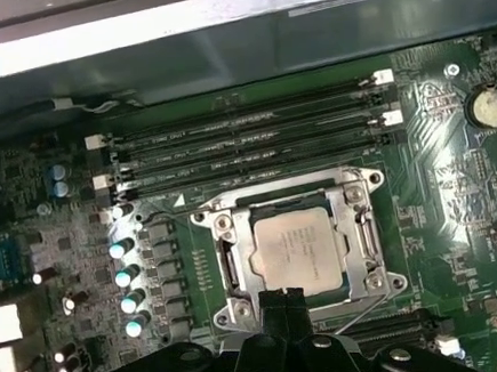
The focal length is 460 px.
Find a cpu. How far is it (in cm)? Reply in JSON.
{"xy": [291, 248], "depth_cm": 22.9}
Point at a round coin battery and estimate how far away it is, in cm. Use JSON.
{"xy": [489, 105], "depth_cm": 23.0}
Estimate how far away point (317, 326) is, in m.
0.235
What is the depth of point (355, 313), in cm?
23.3
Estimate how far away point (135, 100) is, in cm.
22.6
